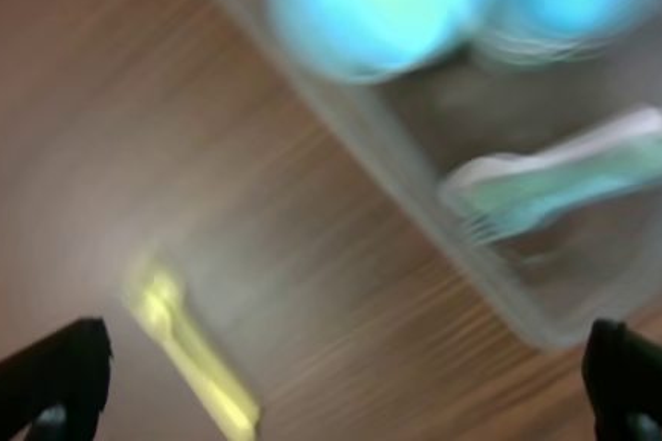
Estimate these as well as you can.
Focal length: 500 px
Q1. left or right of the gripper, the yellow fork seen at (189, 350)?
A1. left

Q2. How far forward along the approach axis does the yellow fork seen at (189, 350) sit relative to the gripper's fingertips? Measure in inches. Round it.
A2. 9

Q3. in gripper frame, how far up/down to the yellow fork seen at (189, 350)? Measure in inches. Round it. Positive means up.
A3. -9

